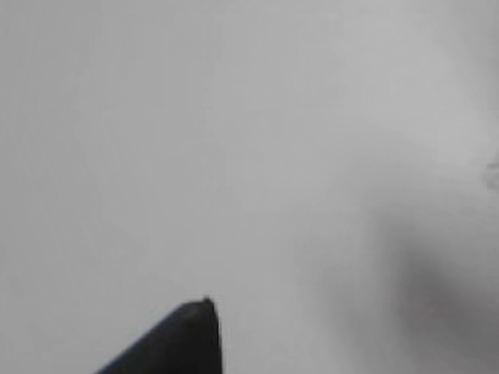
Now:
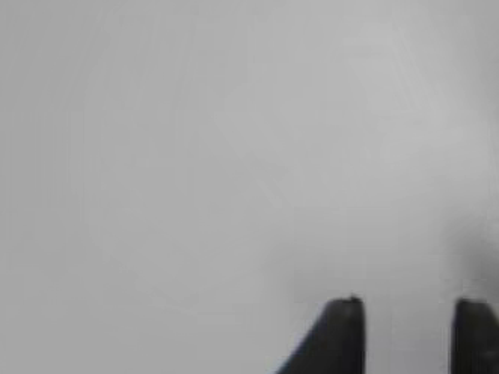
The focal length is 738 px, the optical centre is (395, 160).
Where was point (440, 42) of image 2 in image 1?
[433, 4]
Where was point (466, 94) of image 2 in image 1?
[457, 53]
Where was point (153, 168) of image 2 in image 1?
[161, 123]
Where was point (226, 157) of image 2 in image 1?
[231, 113]
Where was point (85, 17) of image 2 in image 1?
out of view
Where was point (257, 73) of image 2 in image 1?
[260, 33]
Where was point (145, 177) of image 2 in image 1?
[154, 131]
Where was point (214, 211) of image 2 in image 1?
[220, 164]
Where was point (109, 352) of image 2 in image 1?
[120, 296]
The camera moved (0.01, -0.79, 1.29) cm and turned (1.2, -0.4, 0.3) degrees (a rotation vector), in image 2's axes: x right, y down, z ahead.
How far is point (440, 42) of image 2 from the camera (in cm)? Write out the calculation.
Same point in image 1: (433, 4)
Lens distortion: small
With the camera's turn undone = (433, 4) rotated by (-1.2, 0.4, -0.3) degrees = (437, 20)
Shift in y = 20 - 42 = -22 px
Pixels from centre = 20 - 160 = -140 px
Depth = (focal length * move down - pixels from centre * move ahead) / shift = (738 * (-0.79) - (-140) * 1.29) / (-22) = (-583.02 - (-180.6)) / (-22) = -402.42 / (-22) = 18.3 cm
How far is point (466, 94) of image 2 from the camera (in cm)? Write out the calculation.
Same point in image 1: (457, 53)
Lens distortion: small
With the camera's turn undone = (457, 53) rotated by (-1.2, 0.4, -0.3) degrees = (461, 68)
Shift in y = 68 - 94 = -26 px
Pixels from centre = 68 - 160 = -92 px
Depth = (focal length * move down - pixels from centre * move ahead) / shift = (738 * (-0.79) - (-92) * 1.29) / (-26) = (-583.02 - (-118.68)) / (-26) = -464.34 / (-26) = 17.9 cm
